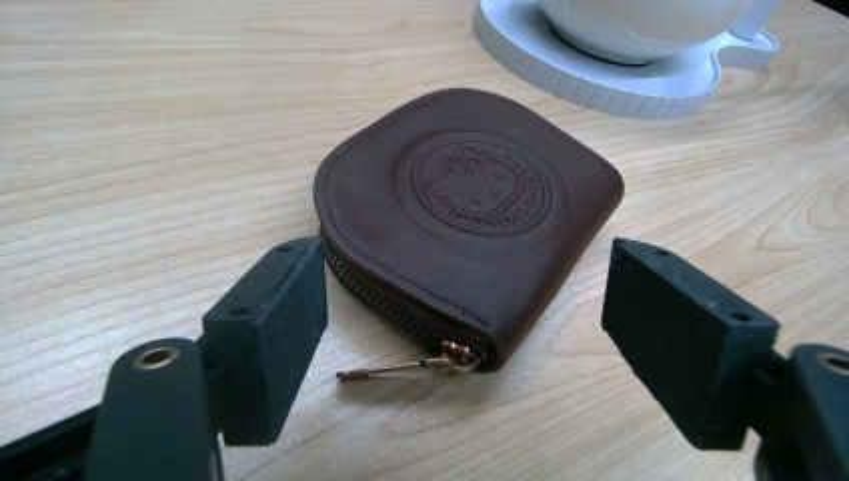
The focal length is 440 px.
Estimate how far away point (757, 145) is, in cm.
26.1
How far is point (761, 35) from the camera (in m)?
0.356
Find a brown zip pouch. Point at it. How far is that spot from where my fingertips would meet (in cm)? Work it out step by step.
Where the fingertips would meet: at (461, 269), depth: about 11.4 cm
Brown zip pouch: at (467, 199), depth: about 14.5 cm
Forward = object depth - fingertip depth = 14.5 - 11.4 = 3.1 cm
Right of the fingertips: about 0.5 cm
Down from the fingertips: about -2.1 cm
Distance = sqrt(forward^2 + right^2 + down^2) = sqrt(3.1^2 + 0.5^2 + (-2.1)^2) = 3.8 cm
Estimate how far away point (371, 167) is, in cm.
14.6
